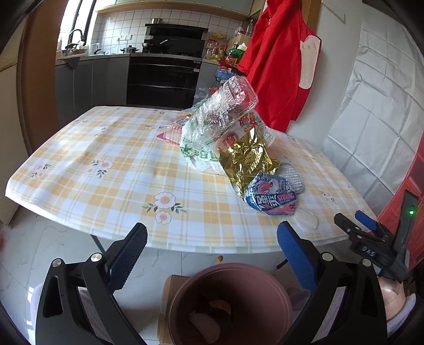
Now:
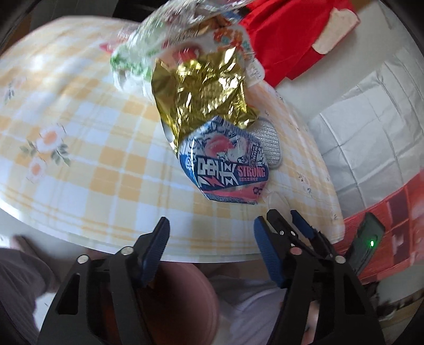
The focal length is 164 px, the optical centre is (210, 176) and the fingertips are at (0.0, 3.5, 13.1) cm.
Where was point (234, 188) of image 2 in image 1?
[278, 207]
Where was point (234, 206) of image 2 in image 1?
[281, 218]
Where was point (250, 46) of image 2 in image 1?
[260, 119]
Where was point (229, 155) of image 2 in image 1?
[270, 191]
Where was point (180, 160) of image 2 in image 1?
[246, 200]
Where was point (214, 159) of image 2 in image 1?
[263, 194]
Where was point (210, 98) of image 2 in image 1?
[250, 163]
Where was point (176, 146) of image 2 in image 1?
[241, 194]
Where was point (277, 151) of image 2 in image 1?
[298, 181]
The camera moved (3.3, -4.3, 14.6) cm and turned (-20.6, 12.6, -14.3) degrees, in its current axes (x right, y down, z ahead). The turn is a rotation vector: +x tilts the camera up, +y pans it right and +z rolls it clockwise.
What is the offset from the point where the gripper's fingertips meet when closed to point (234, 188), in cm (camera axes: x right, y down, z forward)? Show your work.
In image 1: (278, 207)
Lens distortion: too large to triangulate
Depth by eye ≈ 18.4 cm
Right of the camera = (x - centre x) · depth / focal length = (234 - 210) · 18.4 / 164 = 2.7 cm
Down from the camera = (y - centre y) · depth / focal length = (188 - 176) · 18.4 / 164 = 1.3 cm
From the fingertips = (right, down, depth) - fingertips = (2.7, 1.3, 18.4) - (0.0, 3.5, 13.1) = (2.7, -2.2, 5.3) cm
Between the fingers? no
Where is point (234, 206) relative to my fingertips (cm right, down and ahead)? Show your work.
In image 1: (281, 218)
Lens distortion: too large to triangulate
Depth by eye ≈ 19.9 cm
Right of the camera = (x - centre x) · depth / focal length = (234 - 210) · 19.9 / 164 = 2.9 cm
Down from the camera = (y - centre y) · depth / focal length = (206 - 176) · 19.9 / 164 = 3.6 cm
From the fingertips = (right, down, depth) - fingertips = (2.9, 3.6, 19.9) - (0.0, 3.5, 13.1) = (2.9, 0.1, 6.8) cm
Between the fingers? no
